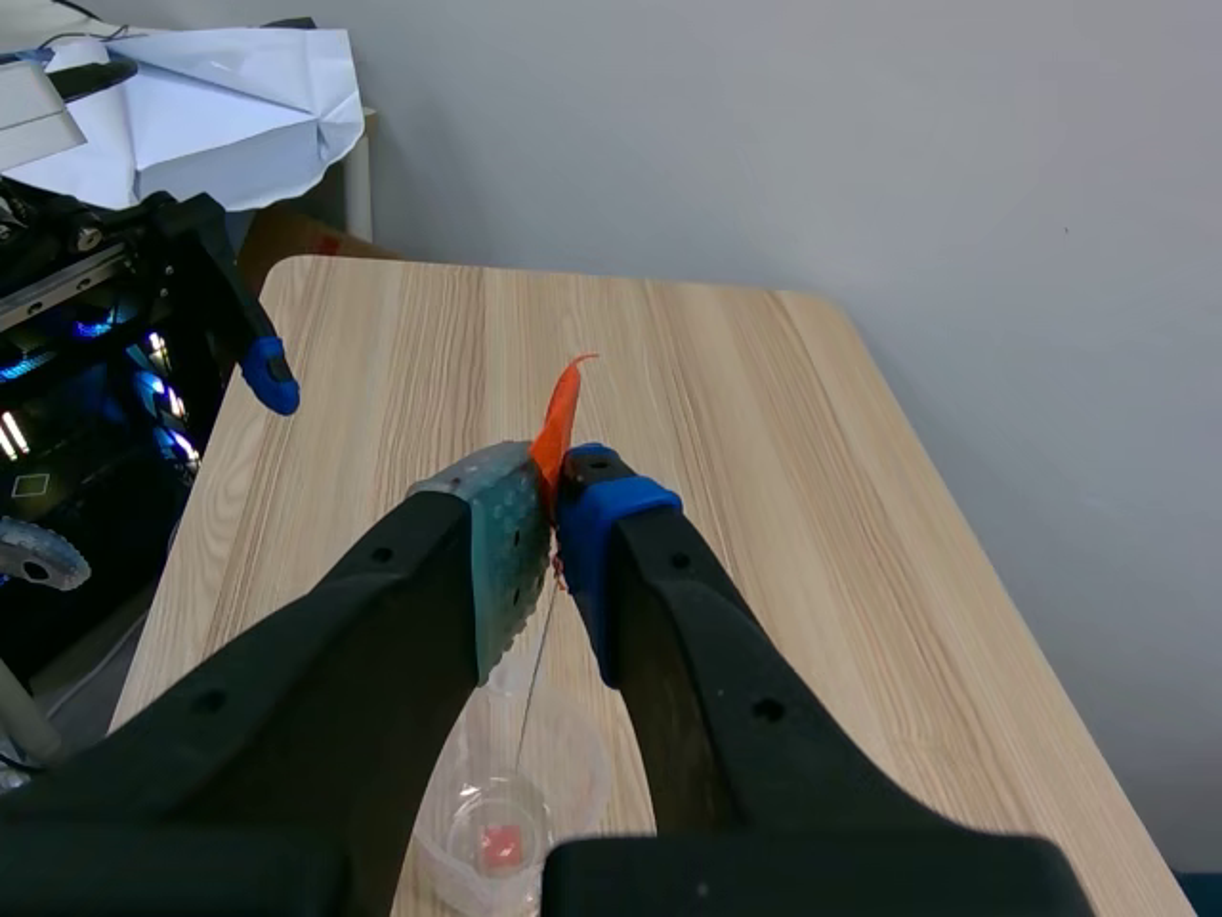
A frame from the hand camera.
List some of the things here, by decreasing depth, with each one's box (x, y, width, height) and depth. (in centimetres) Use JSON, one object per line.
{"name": "cardboard box", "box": [237, 204, 164, 90], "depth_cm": 104.0}
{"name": "white paper", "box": [6, 29, 357, 181], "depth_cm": 76.0}
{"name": "clear plastic cup", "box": [414, 688, 195, 229], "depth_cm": 40.2}
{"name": "red cube", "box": [479, 825, 44, 46], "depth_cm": 38.6}

